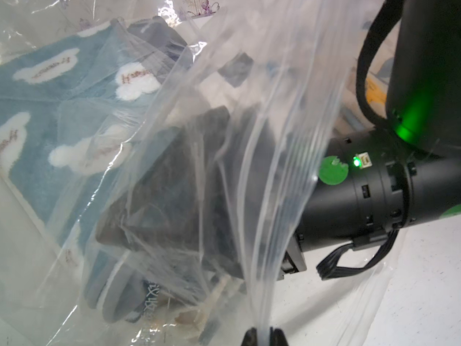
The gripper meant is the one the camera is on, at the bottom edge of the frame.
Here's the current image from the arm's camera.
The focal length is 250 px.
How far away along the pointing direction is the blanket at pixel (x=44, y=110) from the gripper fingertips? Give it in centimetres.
Around 16.8 cm.

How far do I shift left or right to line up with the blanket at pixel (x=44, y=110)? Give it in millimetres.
Left 198 mm.

